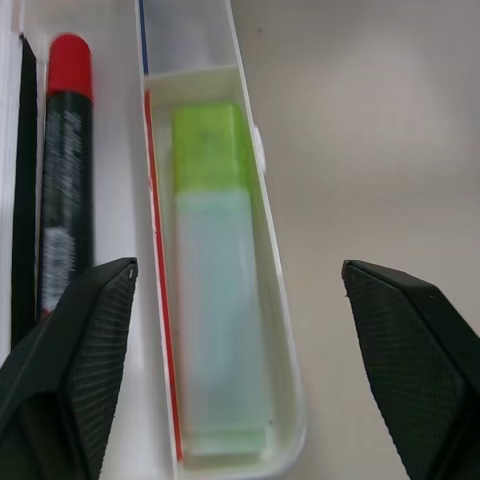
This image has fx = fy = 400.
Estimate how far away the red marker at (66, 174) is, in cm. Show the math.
Physical span ≈ 1.6 cm
Endpoints: (42, 174), (92, 174)
Span in the image = 92 - 42 = 50 px
Distance = focal length · physical span / span in the image = 400 · 1.6 / 50 = 12.8 cm
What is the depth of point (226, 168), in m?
0.130
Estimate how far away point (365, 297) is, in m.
0.090
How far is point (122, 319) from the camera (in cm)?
9.5
